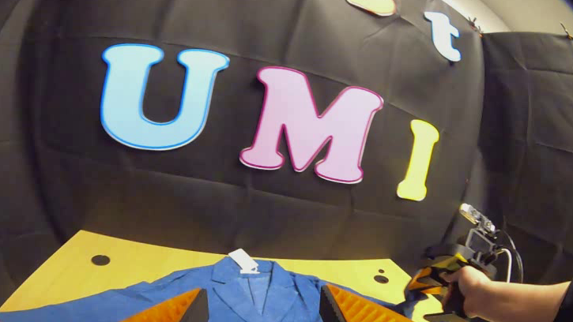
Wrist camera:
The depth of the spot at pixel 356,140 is 74 cm.
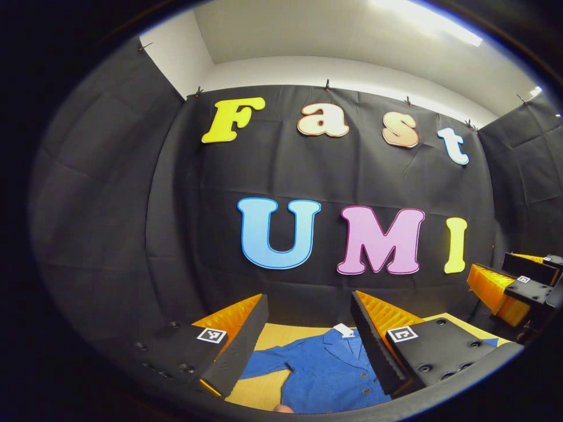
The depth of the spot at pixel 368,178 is 75 cm.
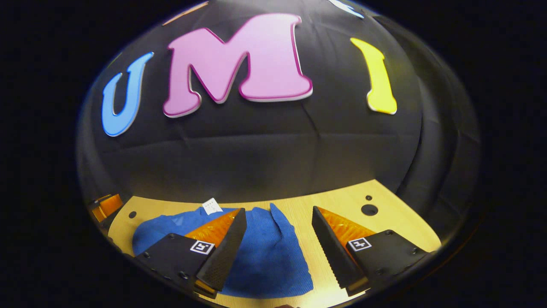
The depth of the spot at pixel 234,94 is 25 cm.
